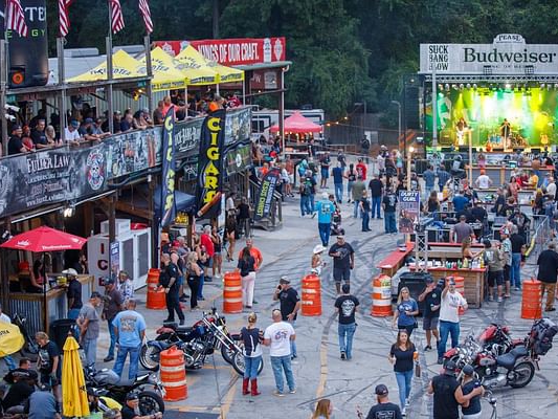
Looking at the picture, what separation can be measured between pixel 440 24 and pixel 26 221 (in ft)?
150

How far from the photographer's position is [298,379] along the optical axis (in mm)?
20248

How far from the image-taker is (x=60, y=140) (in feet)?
83.9

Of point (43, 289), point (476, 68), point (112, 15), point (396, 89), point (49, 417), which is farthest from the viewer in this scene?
point (396, 89)

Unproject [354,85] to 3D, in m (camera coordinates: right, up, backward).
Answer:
(3.83, 6.30, -65.45)

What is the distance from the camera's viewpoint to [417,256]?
24.7 meters

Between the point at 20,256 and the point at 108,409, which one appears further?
the point at 20,256

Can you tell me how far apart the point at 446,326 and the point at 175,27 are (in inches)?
1911

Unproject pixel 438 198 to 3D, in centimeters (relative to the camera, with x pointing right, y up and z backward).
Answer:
(464, 32, -3753)

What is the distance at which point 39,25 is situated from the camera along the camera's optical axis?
24078mm

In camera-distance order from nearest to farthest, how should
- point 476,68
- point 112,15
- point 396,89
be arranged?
point 112,15
point 476,68
point 396,89

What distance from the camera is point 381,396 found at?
49.6 feet

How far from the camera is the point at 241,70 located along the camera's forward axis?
42333mm

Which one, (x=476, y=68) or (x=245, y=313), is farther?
(x=476, y=68)

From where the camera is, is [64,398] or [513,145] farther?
[513,145]

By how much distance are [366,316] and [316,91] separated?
39.4 meters

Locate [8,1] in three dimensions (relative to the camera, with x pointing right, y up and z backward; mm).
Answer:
(-4633, 3565, -22173)

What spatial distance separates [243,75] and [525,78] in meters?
15.8

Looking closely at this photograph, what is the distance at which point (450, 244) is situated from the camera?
27641 millimetres

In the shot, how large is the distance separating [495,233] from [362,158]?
2682cm

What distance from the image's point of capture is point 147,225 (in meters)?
29.5

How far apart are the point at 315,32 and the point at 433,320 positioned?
146 feet

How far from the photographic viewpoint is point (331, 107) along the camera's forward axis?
211 feet
